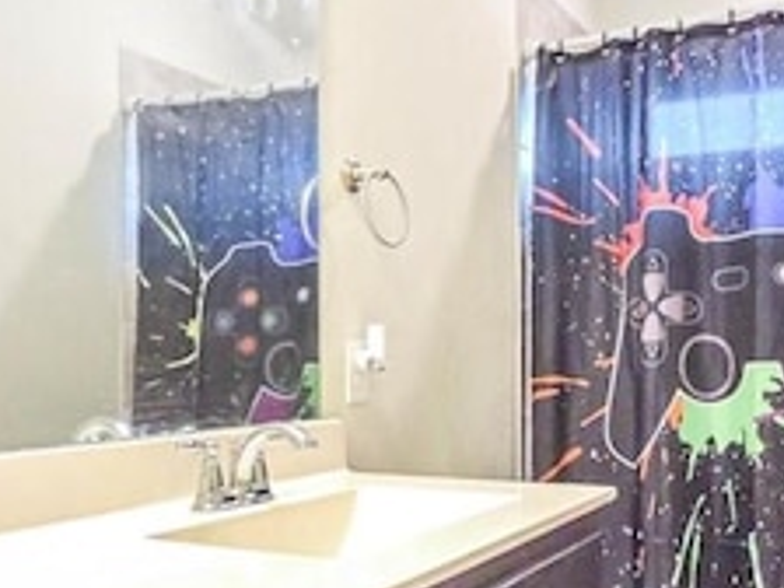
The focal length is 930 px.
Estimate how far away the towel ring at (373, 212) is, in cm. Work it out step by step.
Edge pixels: (349, 160), (402, 246)
True size: about 20.1 cm
Apparent size = sqrt((402 - 349)^2 + (246 - 160)^2) = 101 px
Depth = focal length * true size / apparent size = 930 * 20.1 / 101 = 185.1 cm
